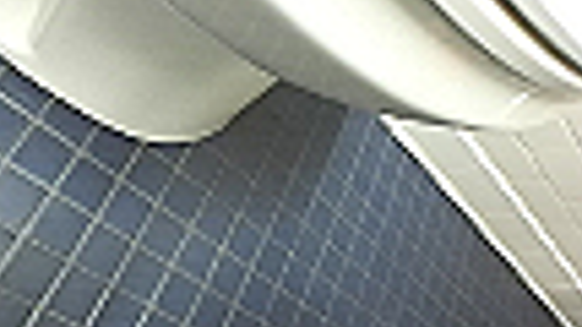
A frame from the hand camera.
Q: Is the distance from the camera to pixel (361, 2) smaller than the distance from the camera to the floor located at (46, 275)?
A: Yes.
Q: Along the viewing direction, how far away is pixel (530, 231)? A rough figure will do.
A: 104 centimetres.
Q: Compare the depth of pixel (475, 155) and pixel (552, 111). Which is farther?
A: Pixel (475, 155).
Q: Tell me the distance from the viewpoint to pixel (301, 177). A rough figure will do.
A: 74 centimetres.
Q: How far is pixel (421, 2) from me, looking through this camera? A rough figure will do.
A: 22 centimetres.
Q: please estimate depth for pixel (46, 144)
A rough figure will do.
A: 51 centimetres.
